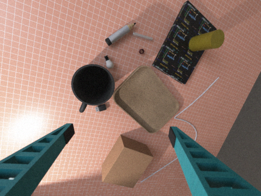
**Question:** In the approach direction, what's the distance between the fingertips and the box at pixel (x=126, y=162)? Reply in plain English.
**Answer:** Roughly 0.159 m.

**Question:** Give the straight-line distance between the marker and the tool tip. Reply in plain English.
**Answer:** 0.260 m in a straight line.

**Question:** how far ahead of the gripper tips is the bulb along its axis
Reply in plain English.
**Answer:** Around 0.221 m forward.

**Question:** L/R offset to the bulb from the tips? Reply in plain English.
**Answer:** Close to 0.054 m left.

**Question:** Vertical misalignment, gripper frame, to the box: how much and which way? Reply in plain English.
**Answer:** It's 0.240 m down.

